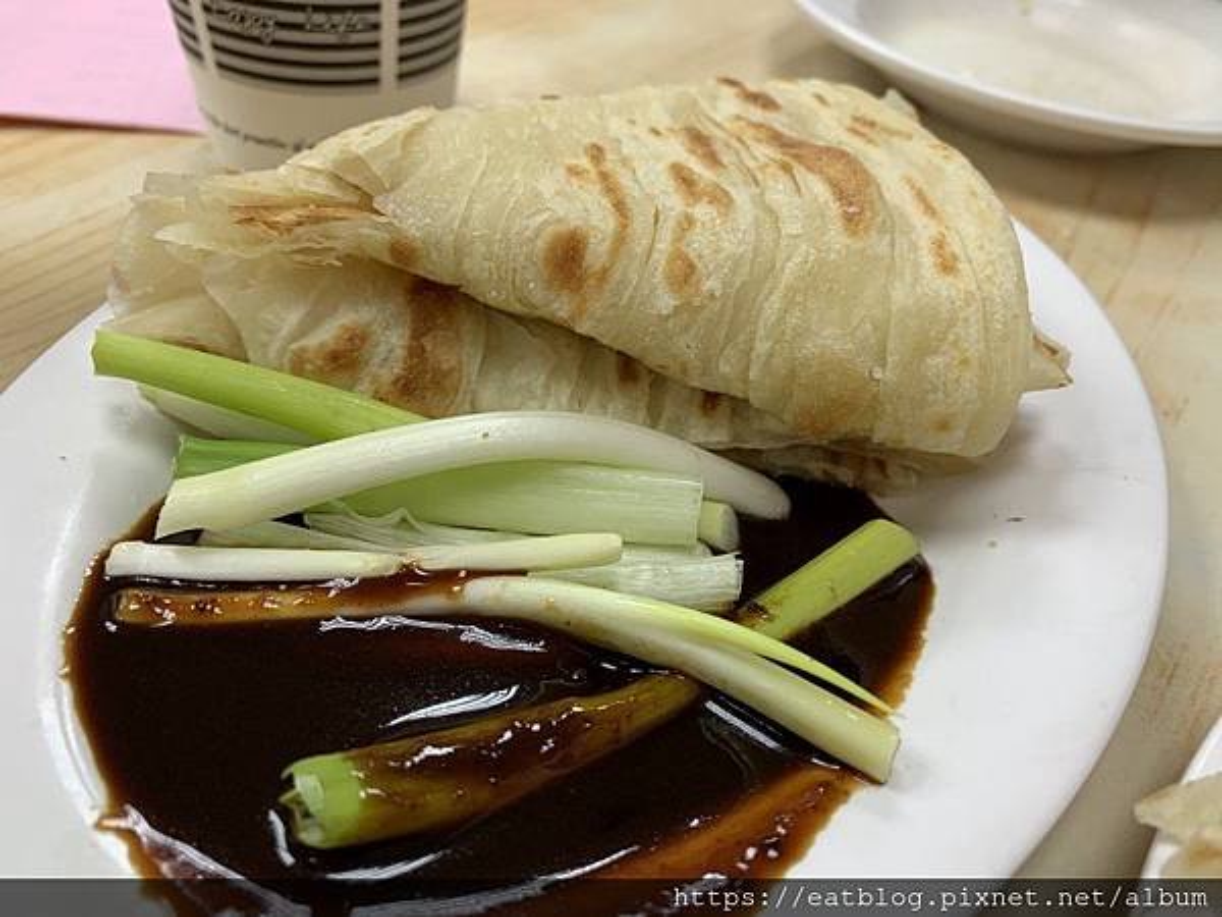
**Question:** how far between the scallion stalk located at (445, 455) and the rolled flatbread located at (626, 276)
(in centimeters)
**Answer:** Roughly 4.3 cm

**Question:** Which of these is bigger in the real scene: the rolled flatbread located at (626, 276) or the scallion stalk located at (445, 455)?
**Answer:** The rolled flatbread

